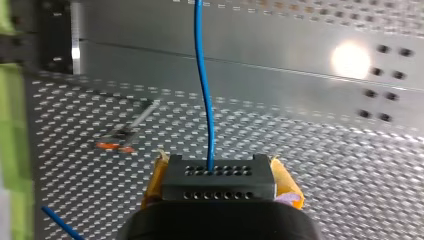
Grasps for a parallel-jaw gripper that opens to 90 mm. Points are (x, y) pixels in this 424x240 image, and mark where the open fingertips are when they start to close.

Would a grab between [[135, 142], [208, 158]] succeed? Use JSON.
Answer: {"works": false, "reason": "finger_hits_object"}

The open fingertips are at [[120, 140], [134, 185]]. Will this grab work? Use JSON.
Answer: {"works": false, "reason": "finger_hits_object"}

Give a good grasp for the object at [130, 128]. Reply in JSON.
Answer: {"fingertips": [[110, 119], [133, 153]]}

